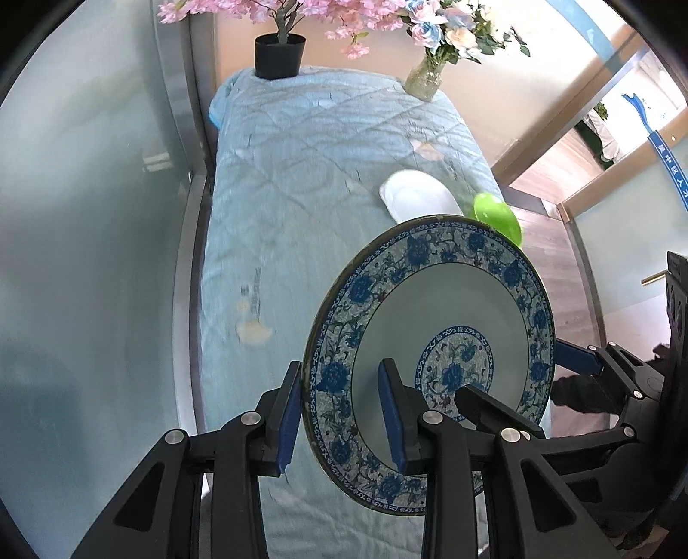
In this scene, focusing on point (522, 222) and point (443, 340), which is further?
point (522, 222)

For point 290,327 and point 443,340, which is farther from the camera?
point 290,327

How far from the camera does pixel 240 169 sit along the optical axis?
37.5 centimetres

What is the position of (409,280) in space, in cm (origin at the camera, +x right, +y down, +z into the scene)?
(3.4, -0.9, 13.2)

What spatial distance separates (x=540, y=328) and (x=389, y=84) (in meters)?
0.73

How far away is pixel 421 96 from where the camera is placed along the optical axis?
21.97 inches

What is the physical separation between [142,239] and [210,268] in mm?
575

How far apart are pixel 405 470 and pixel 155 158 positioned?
939 millimetres

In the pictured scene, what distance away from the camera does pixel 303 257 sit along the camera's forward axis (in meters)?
0.36

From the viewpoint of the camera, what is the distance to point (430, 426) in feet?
0.24

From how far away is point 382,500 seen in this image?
0.355 ft

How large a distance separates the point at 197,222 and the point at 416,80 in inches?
34.14

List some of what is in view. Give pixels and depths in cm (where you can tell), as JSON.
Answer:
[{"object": "large blue-and-white floral plate", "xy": [447, 301], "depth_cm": 14.0}, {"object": "frosted glass wall", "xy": [86, 215]}]

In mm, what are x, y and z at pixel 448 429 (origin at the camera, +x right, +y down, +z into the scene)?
(32, 41, 70)

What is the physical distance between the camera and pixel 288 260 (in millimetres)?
353

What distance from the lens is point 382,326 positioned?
12.8 centimetres

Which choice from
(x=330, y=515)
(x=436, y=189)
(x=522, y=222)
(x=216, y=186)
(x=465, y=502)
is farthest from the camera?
(x=522, y=222)

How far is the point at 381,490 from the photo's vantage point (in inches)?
4.36
